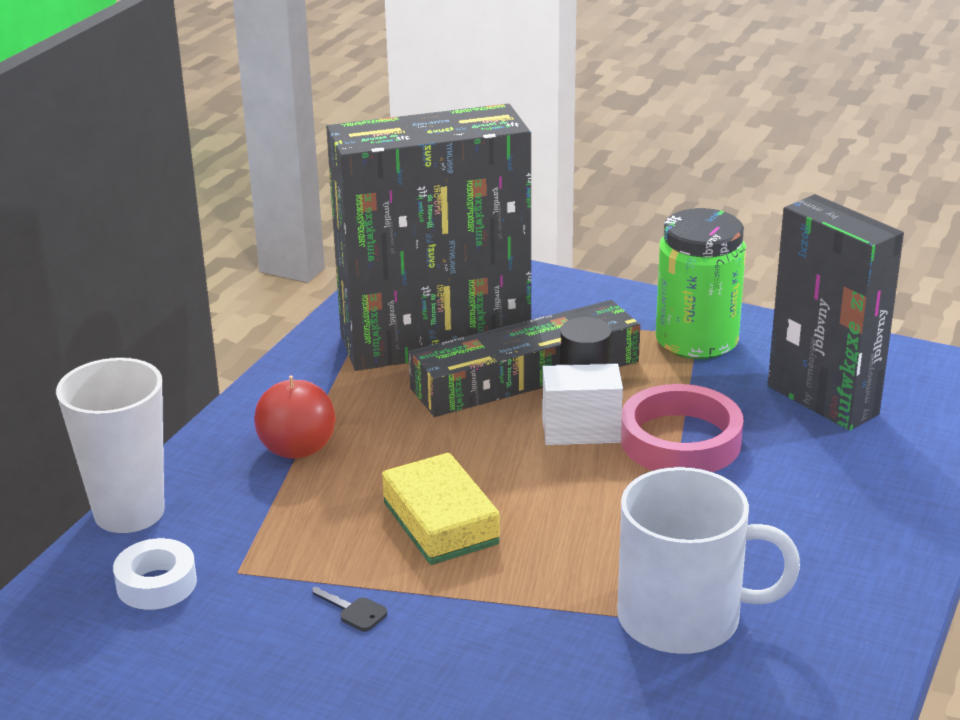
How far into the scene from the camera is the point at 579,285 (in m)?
1.538

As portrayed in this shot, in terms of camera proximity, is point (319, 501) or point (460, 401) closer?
point (319, 501)

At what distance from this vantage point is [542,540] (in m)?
1.202

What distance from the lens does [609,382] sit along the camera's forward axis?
4.236 ft

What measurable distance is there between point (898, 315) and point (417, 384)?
80.08 inches

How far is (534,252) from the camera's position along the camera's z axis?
9.210 feet

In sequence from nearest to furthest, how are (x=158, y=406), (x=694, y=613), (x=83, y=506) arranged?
(x=694, y=613)
(x=158, y=406)
(x=83, y=506)

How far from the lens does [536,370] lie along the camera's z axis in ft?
4.492

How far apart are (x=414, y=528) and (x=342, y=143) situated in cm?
33.4

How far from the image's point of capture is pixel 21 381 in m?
1.542

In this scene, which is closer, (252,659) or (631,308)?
(252,659)

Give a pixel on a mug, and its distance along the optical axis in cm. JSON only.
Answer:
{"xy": [689, 575], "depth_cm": 106.0}

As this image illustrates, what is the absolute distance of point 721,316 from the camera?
139.3cm

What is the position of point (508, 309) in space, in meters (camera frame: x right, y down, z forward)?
(0.025, -0.044, 1.419)

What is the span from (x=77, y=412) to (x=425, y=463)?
26.1 centimetres

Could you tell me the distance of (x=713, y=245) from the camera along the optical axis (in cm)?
135.7

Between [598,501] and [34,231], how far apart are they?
0.616 metres

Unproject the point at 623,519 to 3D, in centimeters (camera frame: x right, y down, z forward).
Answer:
(9.5, 10.6, 107.8)
